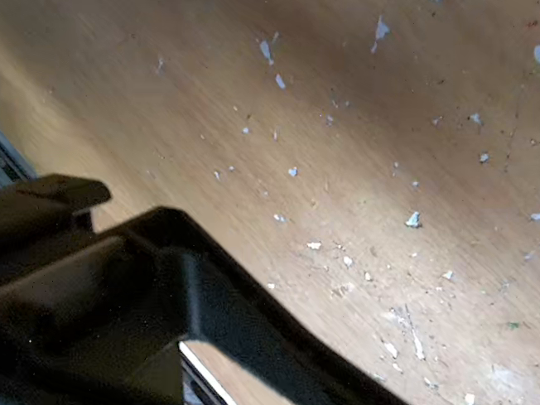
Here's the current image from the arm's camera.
Prompt: Tell which is farther away: the point at (493, 66) or the point at (137, 16). Use a full sentence.
Response: From the camera's viewpoint, the farther of the point at (493, 66) and the point at (137, 16) is the point at (137, 16).

Prompt: Depth order question: does the point at (406, 183) come after the point at (59, 1) going away from the camera? (yes/no)
Response: no

Prompt: What distance is there between the point at (137, 16) and the point at (406, 183)? Use a full sentence.
Response: The actual distance between the point at (137, 16) and the point at (406, 183) is close to 169 millimetres.

Prompt: Estimate the camera's range to the point at (438, 200). Use a full sentence.
Response: From the lens, the point at (438, 200) is about 241 millimetres away.

Prompt: the point at (364, 80) further than 100 millimetres from cam
(yes/no)
Response: yes

Prompt: What's the depth to the point at (435, 264)? Use a full sentence.
Response: The point at (435, 264) is at a depth of 245 millimetres.

Prompt: Could you tell me how far apart the point at (364, 80) and the point at (493, 66) really are? Use a full sentence.
Response: Going straight from the point at (364, 80) to the point at (493, 66) covers 54 millimetres.

